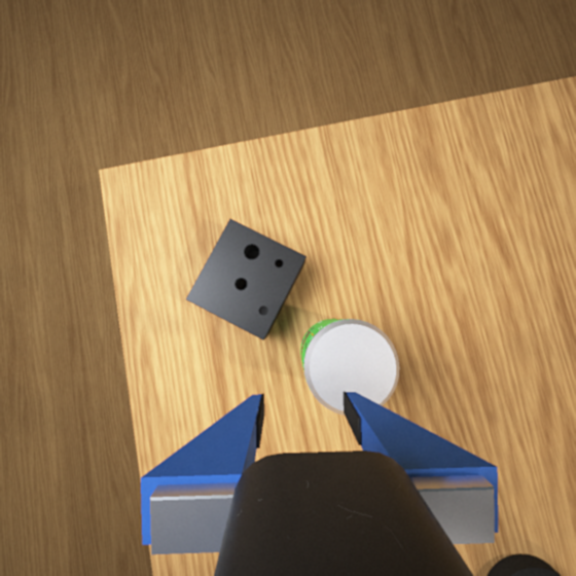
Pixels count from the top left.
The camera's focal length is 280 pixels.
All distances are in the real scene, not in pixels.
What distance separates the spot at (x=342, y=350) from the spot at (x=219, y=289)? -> 142 millimetres.
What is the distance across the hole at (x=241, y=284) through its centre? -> 13 millimetres.
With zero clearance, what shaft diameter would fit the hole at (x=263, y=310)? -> 10 millimetres.
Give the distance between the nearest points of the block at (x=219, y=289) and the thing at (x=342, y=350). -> 37 millimetres.
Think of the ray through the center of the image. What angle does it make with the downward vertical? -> 6 degrees.
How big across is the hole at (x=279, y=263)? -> 9 millimetres.
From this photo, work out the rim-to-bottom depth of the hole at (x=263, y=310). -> 8 millimetres.
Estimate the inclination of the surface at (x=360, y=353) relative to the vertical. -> 90 degrees.
